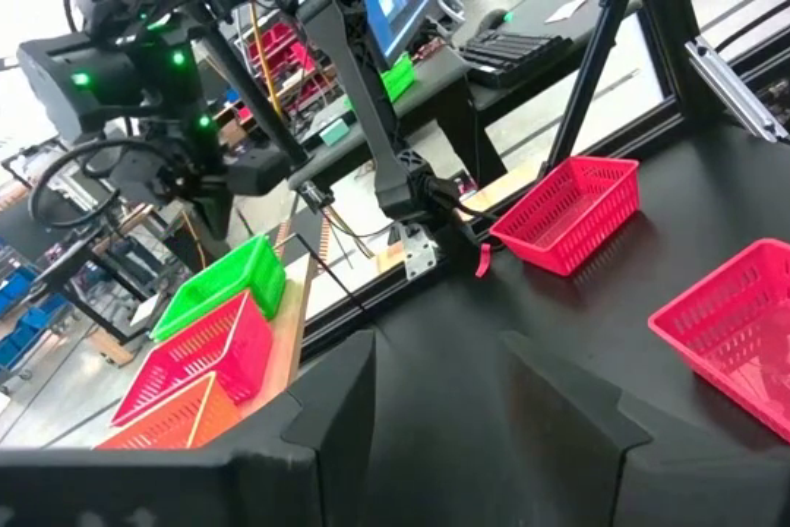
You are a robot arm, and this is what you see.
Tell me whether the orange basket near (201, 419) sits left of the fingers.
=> Yes
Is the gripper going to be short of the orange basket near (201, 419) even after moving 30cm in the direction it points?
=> No
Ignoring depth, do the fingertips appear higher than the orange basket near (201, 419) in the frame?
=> Yes.
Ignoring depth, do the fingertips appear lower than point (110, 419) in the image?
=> No.
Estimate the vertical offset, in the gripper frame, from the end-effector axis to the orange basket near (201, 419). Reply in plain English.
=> Should be 17.5cm down.
